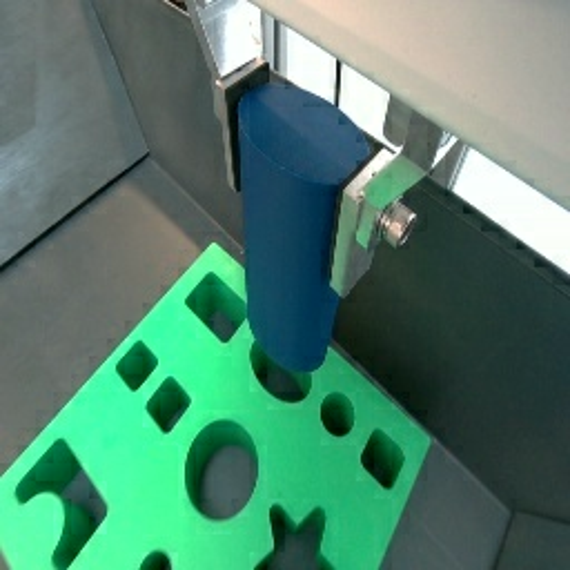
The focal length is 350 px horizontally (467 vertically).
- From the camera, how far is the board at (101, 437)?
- 25.7 centimeters
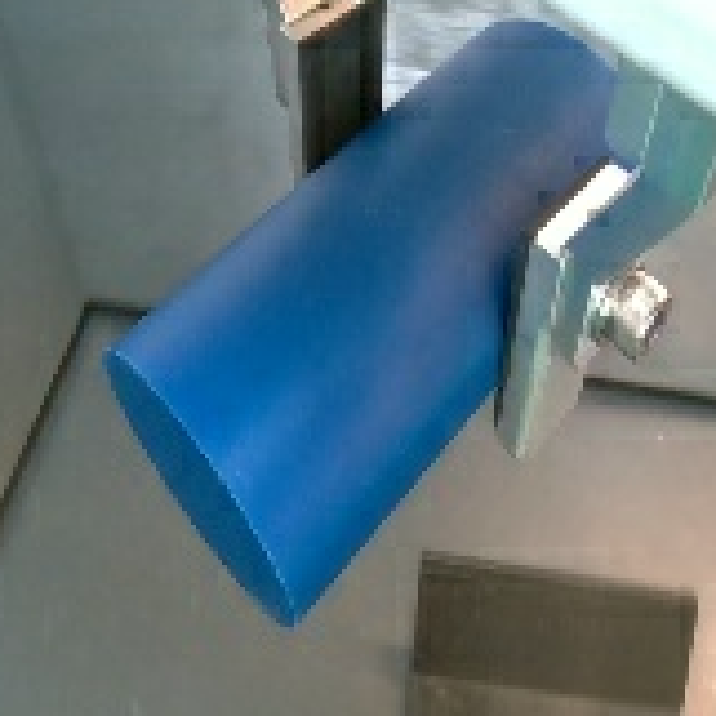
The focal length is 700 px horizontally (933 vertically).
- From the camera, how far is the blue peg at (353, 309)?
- 12.3 centimeters
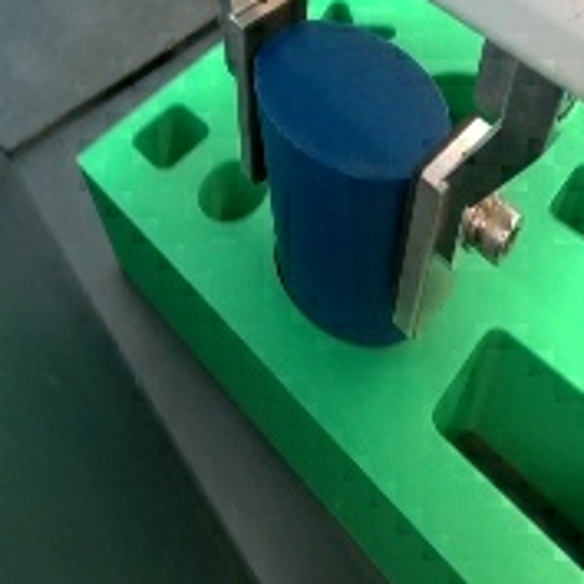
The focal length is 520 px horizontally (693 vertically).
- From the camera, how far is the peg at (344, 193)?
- 11.8 centimeters
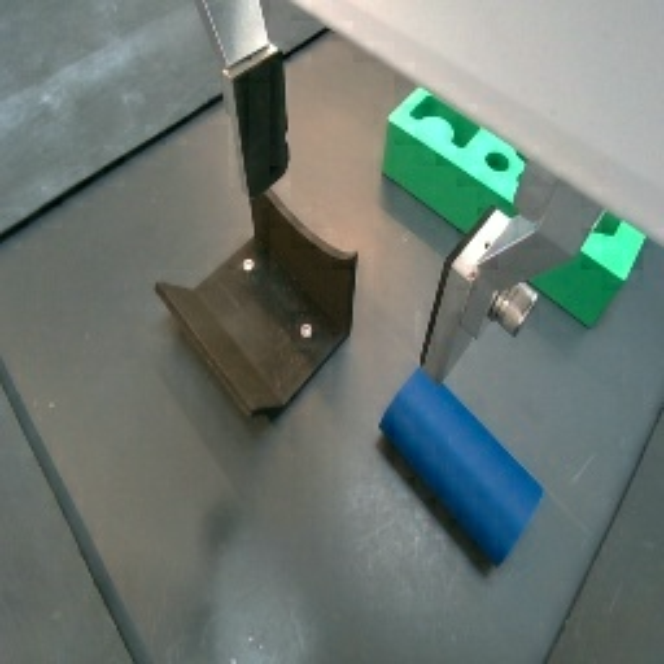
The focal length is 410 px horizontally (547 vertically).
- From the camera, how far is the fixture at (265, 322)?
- 34.1 centimeters
